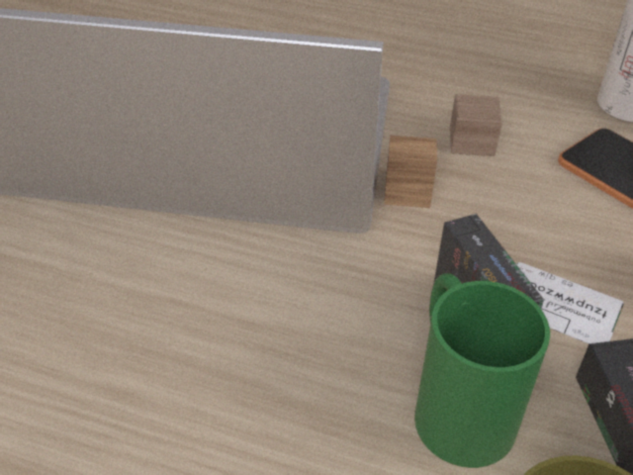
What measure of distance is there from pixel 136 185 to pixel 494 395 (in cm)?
34.2

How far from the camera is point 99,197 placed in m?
0.680

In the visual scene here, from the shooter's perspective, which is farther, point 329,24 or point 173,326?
point 329,24

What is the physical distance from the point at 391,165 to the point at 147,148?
19.8 centimetres

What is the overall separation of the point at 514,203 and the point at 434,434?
0.869 feet

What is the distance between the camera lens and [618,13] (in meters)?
0.947

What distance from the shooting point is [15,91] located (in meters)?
0.575

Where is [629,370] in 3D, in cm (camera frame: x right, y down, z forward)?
(20.4, 8.7, 52.5)

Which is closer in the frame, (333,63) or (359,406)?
(333,63)

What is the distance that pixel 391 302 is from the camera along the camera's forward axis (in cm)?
61.7

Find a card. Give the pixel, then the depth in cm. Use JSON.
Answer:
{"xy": [575, 307], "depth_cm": 61.6}

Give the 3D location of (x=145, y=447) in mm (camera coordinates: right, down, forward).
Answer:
(-111, 137, 524)

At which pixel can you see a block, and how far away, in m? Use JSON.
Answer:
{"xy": [410, 171], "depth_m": 0.670}

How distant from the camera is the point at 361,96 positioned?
528mm

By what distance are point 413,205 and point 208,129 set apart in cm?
20.5

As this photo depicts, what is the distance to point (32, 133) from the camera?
61.5 cm

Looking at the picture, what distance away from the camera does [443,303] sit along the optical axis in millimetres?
485

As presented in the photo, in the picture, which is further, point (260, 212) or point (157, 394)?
point (260, 212)

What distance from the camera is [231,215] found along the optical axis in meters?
0.675
